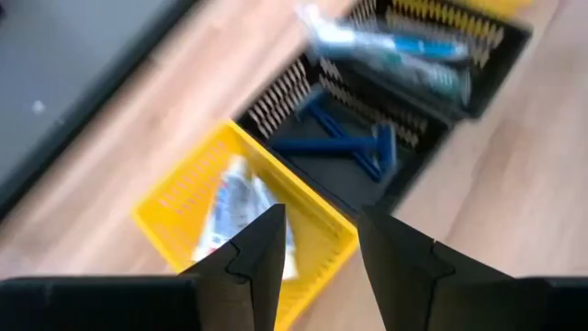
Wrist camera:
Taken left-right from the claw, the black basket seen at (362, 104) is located 54 millimeters to the right.
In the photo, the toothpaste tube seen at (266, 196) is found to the left of the gripper.
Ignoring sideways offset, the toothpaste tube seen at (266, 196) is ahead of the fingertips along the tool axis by 137 millimeters.
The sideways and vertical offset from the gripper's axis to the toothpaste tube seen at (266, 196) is 36 millimeters to the left and 55 millimeters down.
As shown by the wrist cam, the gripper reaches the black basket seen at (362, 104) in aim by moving up.
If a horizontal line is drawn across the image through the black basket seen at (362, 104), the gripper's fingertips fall below it.
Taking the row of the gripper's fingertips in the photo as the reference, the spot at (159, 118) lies above it.
